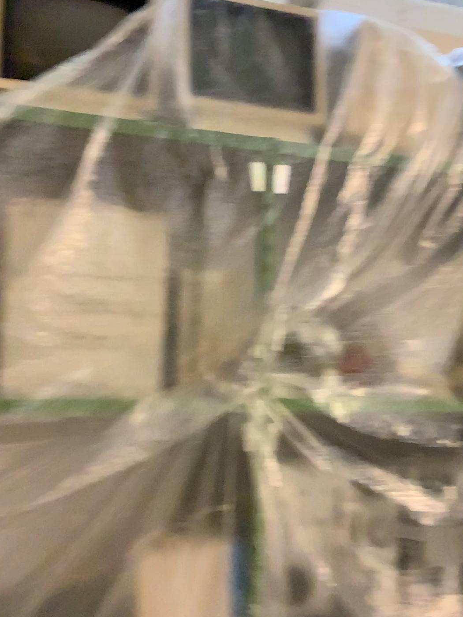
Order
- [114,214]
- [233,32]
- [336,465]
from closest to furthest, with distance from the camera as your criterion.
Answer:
[114,214] < [336,465] < [233,32]

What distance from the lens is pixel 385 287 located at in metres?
1.86

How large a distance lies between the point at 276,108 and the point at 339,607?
1396 mm

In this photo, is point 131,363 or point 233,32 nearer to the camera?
point 131,363

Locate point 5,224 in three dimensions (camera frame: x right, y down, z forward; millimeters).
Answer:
(-516, -192, 1627)

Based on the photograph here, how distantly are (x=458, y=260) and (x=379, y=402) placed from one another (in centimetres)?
44

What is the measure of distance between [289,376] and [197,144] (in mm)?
629

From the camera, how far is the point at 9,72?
1.68 m

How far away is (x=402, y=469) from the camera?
179 centimetres

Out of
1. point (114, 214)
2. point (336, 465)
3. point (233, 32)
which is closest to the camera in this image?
point (114, 214)

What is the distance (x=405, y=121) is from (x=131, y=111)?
2.52 ft

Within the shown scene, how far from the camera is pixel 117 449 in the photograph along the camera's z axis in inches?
63.4

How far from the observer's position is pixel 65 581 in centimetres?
158

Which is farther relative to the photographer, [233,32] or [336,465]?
[233,32]

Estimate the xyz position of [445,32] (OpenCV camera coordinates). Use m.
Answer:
(0.77, -0.99, 2.55)

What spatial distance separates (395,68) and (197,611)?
1618 mm

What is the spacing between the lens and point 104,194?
1.65 meters

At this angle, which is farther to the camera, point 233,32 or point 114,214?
point 233,32

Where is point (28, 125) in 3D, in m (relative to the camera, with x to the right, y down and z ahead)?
(-0.48, -0.43, 1.70)

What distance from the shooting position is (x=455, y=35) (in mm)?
2521

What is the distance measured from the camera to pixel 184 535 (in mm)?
1988

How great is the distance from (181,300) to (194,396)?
0.24 m

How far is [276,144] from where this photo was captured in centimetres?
180
